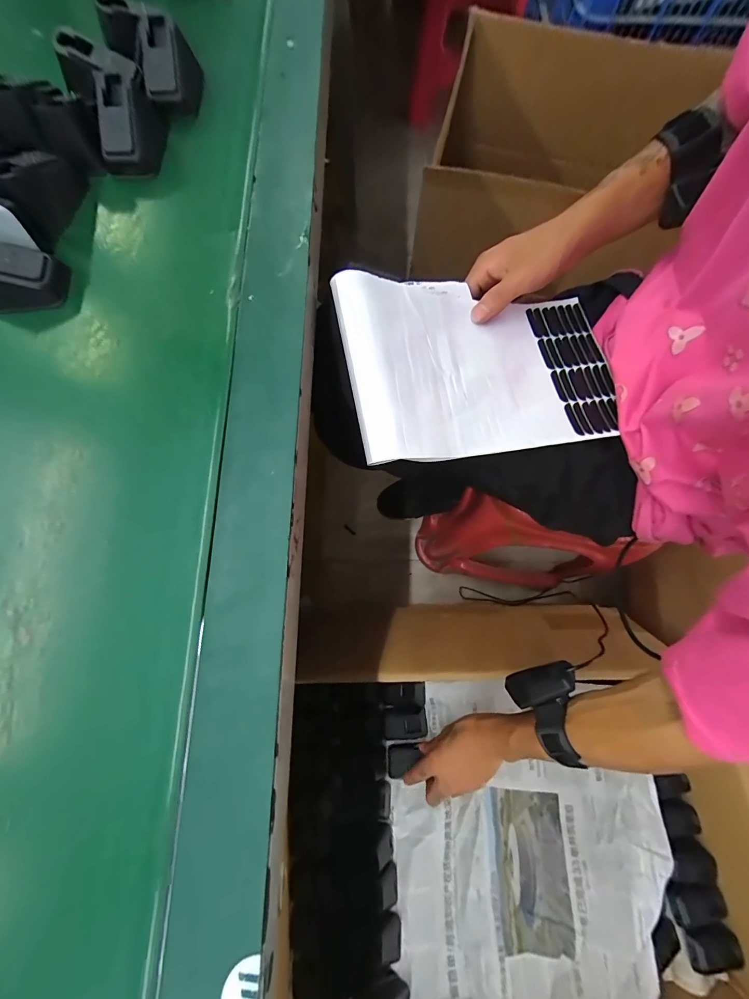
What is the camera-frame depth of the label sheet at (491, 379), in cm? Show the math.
Edge pixels: (347, 369), (609, 369)
Physical size parallel to the image plane: about 24.5 cm
Size in pixels = 609 - 347 = 262 px
Focal length: about 370 px
Distance from the camera = focal length * physical size / size in pixels = 370 * 24.5 / 262 = 34.6 cm
